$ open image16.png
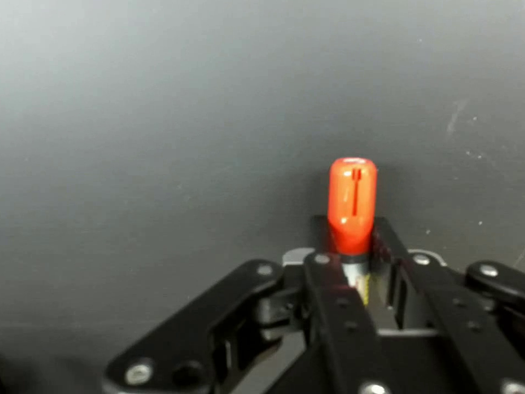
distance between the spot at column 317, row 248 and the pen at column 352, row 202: 1 inch.
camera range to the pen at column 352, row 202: 6 inches.
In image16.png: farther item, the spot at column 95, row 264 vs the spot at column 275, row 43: The spot at column 95, row 264.
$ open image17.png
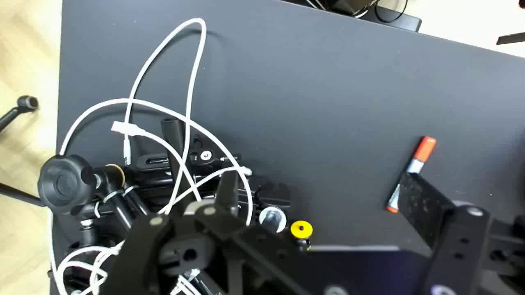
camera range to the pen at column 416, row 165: 18 inches.
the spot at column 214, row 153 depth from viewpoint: 17 inches.
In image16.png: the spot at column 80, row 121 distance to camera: 8 inches.
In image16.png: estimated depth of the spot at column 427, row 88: 7 inches.
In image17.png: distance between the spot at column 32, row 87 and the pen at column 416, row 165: 57 inches.
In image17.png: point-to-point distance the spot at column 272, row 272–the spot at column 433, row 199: 3 inches.
